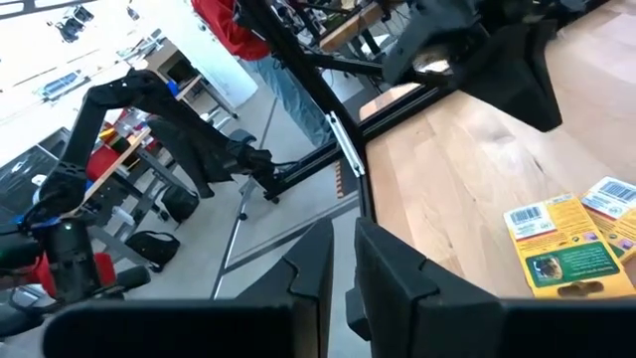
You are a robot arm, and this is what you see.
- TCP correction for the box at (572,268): 22.1 cm right, 12.4 cm down
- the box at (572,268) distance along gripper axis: 14.8 cm
